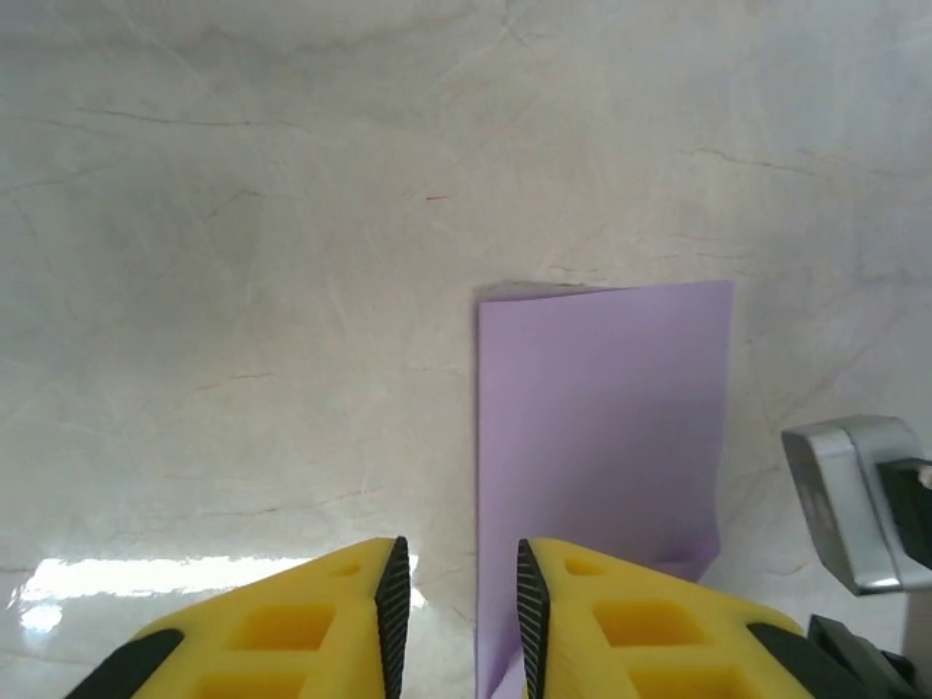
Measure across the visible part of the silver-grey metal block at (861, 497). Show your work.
Physical size ≈ 4.3 cm
Endpoints: (853, 417), (872, 594)
Size in pixels = √((872 − 853)² + (594 − 417)²) = 178 px
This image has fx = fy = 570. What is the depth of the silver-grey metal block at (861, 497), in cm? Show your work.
Depth = focal length × physical size / size in pixels = 570 × 4.3 / 178 = 13.8 cm
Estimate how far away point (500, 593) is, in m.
0.177
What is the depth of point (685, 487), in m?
0.203
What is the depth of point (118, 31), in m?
0.111
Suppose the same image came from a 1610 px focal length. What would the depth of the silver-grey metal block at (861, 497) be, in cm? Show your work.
Depth = focal length × physical size / size in pixels = 1610 × 4.3 / 178 = 38.9 cm
